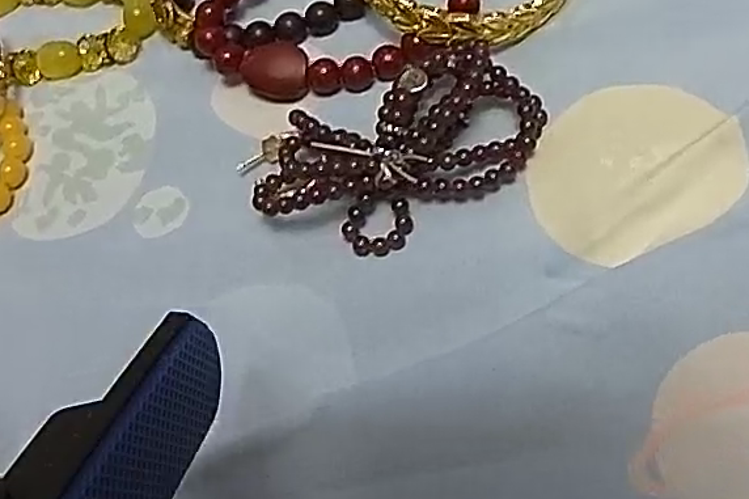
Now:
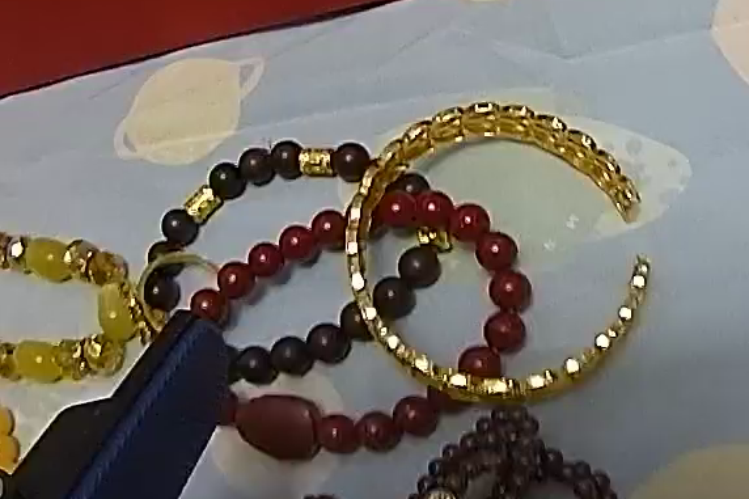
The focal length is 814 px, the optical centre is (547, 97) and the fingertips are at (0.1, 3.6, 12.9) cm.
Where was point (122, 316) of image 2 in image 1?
[145, 12]
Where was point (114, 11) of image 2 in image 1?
out of view
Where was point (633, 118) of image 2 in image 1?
out of view
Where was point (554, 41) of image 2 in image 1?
out of view
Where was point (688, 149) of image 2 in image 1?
out of view
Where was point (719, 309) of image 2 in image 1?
out of view
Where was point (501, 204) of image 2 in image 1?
out of view
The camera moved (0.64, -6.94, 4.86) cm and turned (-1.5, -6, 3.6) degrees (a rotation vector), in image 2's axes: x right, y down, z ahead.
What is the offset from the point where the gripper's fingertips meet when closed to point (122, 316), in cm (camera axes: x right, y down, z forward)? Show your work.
Same point in image 1: (145, 12)
Lens distortion: too large to triangulate
Depth ~ 15.7 cm
Right of the camera ~ -9.4 cm
Down from the camera ~ 4.8 cm
From the fingertips = (right, down, depth) - fingertips = (-9.4, 4.8, 15.7) - (0.1, 3.6, 12.9) = (-9.5, 1.2, 2.8) cm
Between the fingers? no
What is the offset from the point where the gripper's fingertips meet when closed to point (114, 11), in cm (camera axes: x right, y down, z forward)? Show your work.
Same point in image 1: out of view, so can't triangulate
Depth ~ 18.7 cm
Right of the camera ~ -11.1 cm
Down from the camera ~ -2.2 cm
From the fingertips = (right, down, depth) - fingertips = (-11.1, -2.2, 18.7) - (0.1, 3.6, 12.9) = (-11.2, -5.8, 5.8) cm
Between the fingers? no
